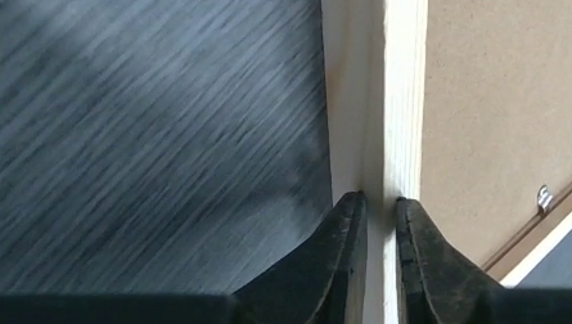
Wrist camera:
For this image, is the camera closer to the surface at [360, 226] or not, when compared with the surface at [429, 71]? yes
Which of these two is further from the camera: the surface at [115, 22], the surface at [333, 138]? surface at [333, 138]
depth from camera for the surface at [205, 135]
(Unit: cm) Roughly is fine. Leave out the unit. 12
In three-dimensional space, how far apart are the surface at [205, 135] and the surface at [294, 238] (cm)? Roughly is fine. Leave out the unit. 5
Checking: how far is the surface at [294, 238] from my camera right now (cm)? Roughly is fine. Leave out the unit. 16
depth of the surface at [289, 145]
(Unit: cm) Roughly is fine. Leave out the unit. 14
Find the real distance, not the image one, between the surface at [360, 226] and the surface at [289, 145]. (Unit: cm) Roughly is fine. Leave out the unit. 3
